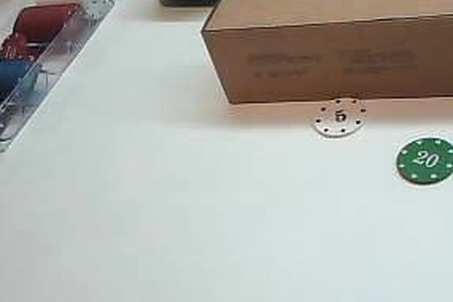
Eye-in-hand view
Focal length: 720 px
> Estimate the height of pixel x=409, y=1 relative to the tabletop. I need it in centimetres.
Its height is 6.7 cm.
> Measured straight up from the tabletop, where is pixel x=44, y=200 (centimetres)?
Its height is 0.0 cm.
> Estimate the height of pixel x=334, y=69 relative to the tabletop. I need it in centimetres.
It's 2.8 cm up.
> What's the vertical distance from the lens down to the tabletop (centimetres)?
The camera is at 33.1 cm.
